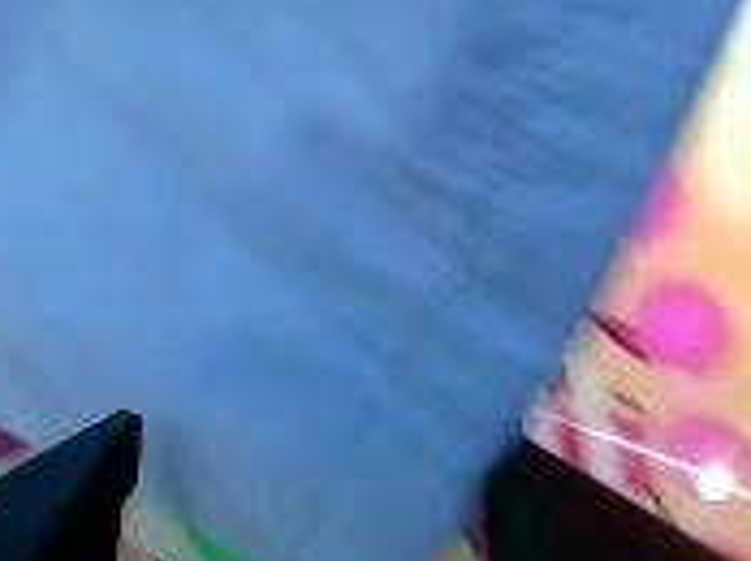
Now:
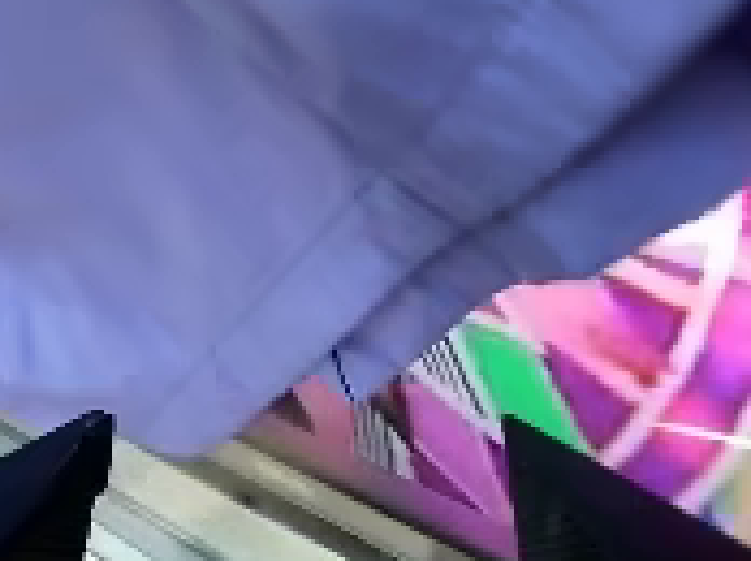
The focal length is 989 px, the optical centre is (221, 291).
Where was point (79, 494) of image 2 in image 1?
on the gripper
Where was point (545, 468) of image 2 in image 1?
on the gripper
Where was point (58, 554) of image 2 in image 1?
on the gripper
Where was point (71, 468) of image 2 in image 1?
on the gripper
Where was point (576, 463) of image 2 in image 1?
on the gripper
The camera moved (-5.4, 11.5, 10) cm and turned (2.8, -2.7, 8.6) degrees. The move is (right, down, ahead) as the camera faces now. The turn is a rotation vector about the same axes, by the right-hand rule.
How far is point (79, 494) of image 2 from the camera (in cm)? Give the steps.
Match in image 1: it moves with the camera, so can't triangulate
Estimated depth: about 15.2 cm
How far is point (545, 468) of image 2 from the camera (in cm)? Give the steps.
Match in image 1: it moves with the camera, so can't triangulate
Estimated depth: about 14.3 cm
